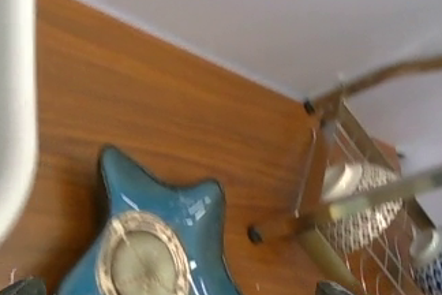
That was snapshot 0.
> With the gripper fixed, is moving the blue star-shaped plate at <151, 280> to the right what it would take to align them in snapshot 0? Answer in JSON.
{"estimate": true}
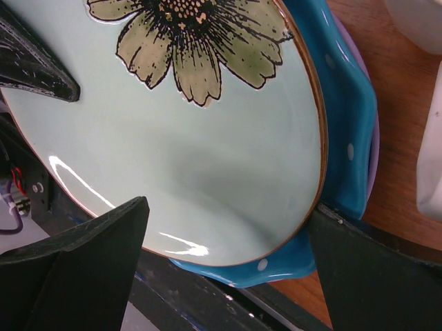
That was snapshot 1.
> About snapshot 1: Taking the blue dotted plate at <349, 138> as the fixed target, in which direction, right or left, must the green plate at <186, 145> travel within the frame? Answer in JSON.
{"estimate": "right"}
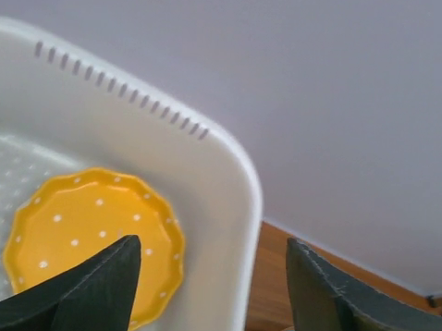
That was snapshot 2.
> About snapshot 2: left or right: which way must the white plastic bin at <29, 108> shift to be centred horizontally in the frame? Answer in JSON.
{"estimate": "right"}
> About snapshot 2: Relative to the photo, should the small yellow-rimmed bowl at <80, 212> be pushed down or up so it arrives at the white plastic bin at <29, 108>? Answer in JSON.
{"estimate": "up"}
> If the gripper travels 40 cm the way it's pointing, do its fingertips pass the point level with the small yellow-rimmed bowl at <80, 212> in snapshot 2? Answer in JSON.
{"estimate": true}
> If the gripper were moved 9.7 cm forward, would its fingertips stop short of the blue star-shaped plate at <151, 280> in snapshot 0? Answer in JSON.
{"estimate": true}
